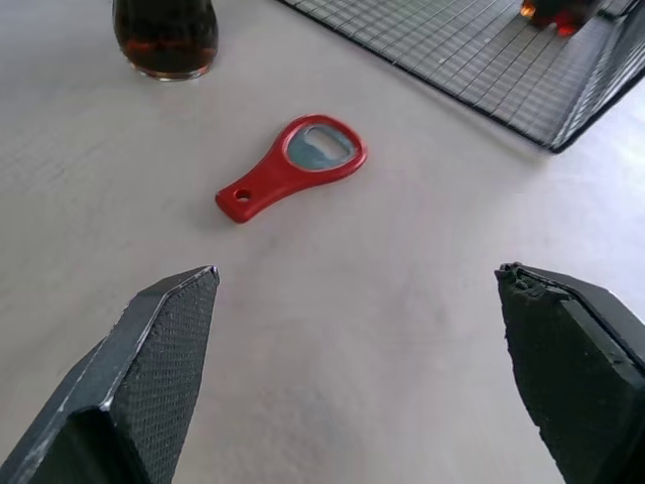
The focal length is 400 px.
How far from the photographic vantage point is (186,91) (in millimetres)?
218

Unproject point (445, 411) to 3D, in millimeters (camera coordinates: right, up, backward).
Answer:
(45, -60, -140)

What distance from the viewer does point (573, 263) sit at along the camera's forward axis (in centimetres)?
19.3

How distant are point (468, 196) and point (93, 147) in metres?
0.187

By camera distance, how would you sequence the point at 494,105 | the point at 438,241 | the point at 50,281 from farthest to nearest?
the point at 494,105 > the point at 438,241 > the point at 50,281

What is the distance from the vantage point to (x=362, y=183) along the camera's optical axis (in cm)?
20.1

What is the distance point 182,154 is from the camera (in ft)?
0.628

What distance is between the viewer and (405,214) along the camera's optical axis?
19.4cm

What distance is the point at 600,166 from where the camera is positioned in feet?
0.793

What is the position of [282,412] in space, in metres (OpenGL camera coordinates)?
(-0.012, -0.058, -0.133)

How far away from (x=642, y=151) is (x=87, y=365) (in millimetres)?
328

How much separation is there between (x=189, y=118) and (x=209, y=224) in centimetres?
7.0

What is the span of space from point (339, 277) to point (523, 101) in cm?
20.1

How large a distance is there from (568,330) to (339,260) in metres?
0.108

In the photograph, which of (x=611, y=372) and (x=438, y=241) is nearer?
(x=611, y=372)

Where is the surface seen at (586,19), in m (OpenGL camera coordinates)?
(0.224, 0.186, -0.328)

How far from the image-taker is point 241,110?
21.6 cm

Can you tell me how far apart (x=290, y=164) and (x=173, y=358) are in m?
0.132

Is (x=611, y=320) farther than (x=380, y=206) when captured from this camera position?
No

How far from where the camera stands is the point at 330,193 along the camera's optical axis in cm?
19.4

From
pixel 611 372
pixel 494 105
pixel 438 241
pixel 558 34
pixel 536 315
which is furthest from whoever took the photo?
pixel 558 34

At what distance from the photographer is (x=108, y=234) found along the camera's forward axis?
160 mm

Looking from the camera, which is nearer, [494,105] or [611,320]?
[611,320]
